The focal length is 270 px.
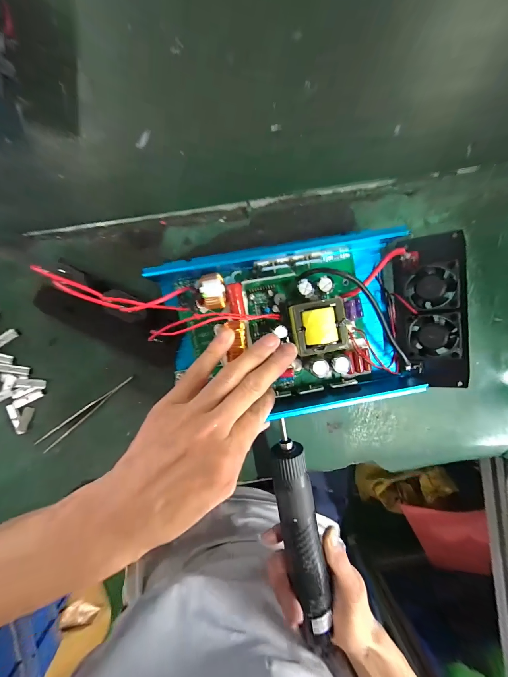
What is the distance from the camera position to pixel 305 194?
0.883 feet

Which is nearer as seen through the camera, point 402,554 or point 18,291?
point 18,291

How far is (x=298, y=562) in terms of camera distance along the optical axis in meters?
0.246

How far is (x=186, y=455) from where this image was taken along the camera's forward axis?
0.538 ft

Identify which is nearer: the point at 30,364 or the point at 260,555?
the point at 30,364

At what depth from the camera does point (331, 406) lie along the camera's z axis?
23.3cm

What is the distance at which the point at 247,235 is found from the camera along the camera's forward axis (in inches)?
10.52

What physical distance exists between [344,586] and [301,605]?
4.3cm

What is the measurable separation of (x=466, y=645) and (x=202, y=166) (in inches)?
50.99

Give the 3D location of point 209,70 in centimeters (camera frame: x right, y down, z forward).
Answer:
(-7.8, -47.5, 47.5)

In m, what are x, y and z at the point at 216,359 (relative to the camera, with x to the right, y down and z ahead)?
(-0.028, 0.016, 0.201)

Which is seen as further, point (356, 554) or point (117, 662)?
point (356, 554)

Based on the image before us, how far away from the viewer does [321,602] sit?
0.824 ft

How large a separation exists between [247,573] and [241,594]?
1.9 centimetres

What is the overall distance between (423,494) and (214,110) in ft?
3.876

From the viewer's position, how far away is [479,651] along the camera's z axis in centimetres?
64.8

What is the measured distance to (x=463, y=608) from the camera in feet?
2.310

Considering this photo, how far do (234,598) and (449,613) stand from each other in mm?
838

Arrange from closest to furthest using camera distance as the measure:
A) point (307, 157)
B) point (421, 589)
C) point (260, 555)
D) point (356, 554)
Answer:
point (260, 555) → point (307, 157) → point (421, 589) → point (356, 554)

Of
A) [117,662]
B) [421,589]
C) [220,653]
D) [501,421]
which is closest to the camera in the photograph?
[117,662]

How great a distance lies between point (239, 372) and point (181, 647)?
0.831 feet

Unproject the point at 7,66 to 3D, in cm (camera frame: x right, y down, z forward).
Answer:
(-22.2, -24.5, 24.2)

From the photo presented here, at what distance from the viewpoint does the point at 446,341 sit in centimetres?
22.9
